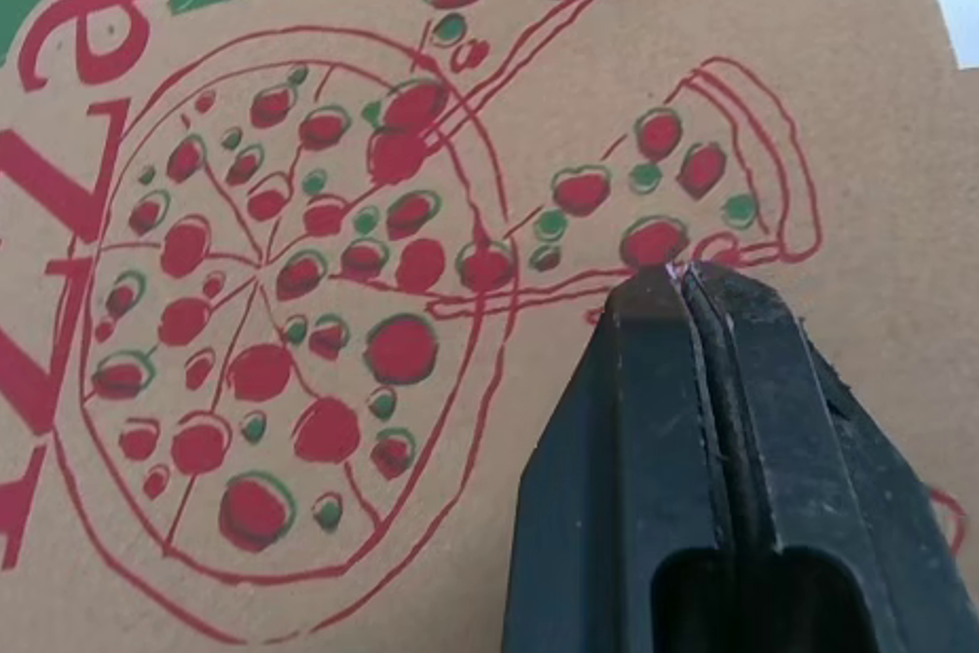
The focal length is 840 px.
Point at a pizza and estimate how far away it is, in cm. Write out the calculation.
Position in the image: (273, 392)
Edge pixels: (226, 636), (355, 33)
Span in pixels = sqrt((355 - 226)^2 + (636 - 33)^2) = 617 px
Real span ≈ 9.3 cm
Depth = focal length * real span / span in pixels = 840 * 9.3 / 617 = 12.7 cm
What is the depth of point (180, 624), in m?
0.105
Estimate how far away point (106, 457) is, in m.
0.120
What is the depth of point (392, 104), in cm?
13.4
